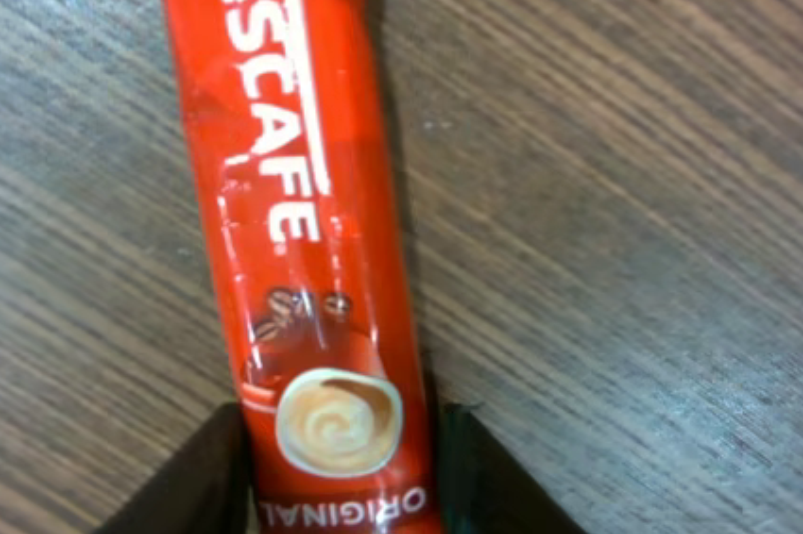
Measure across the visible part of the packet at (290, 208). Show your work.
Actual size ≈ 2.6 cm
Edges: (202, 218), (392, 197)
Apparent size = sqrt((392 - 202)^2 + (218 - 197)^2) = 191 px
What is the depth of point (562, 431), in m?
0.10
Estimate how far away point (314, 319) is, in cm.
8.1
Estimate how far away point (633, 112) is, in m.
0.09
